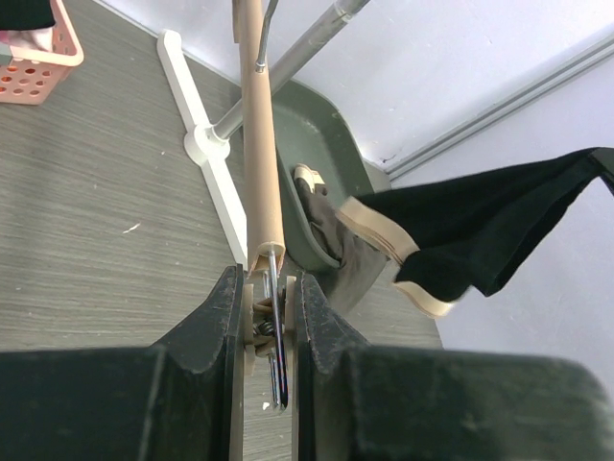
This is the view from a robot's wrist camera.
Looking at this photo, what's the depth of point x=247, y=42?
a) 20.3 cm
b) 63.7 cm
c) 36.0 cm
a) 20.3 cm

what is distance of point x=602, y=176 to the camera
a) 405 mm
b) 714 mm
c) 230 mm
a) 405 mm

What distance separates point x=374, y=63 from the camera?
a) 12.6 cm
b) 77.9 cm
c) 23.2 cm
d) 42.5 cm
b) 77.9 cm

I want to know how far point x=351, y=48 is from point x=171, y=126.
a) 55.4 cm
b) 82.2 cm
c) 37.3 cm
c) 37.3 cm

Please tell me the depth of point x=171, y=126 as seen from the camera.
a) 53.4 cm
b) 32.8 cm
a) 53.4 cm

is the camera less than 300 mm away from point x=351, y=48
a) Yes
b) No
b) No

